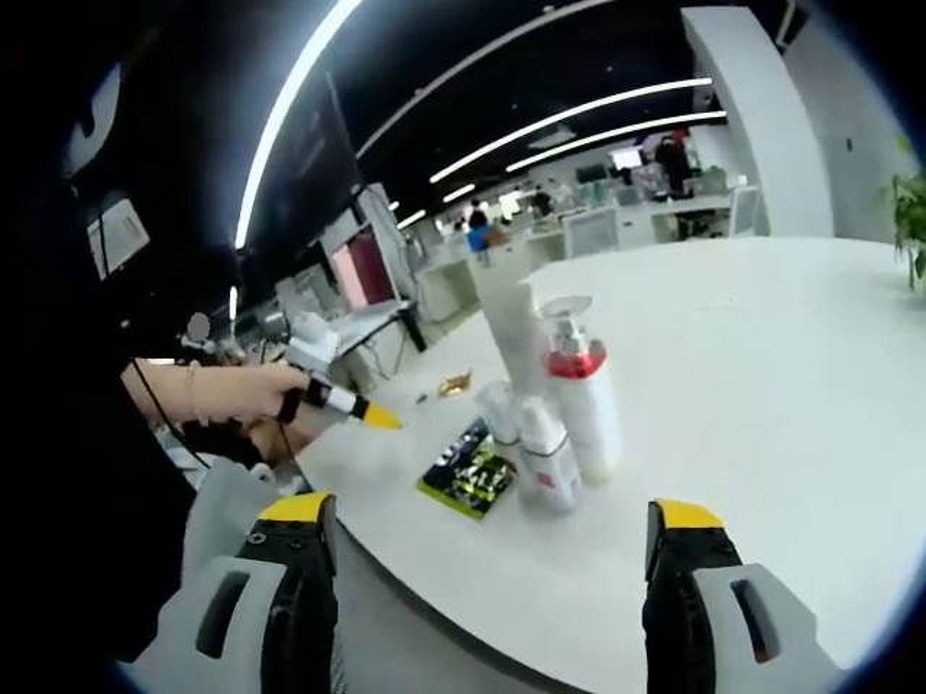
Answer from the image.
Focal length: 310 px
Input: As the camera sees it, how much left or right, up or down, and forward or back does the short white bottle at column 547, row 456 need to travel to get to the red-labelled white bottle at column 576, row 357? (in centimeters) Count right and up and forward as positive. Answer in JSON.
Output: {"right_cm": 2.0, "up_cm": 7.0, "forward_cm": 0.1}
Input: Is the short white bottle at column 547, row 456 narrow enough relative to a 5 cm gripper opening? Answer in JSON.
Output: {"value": true}
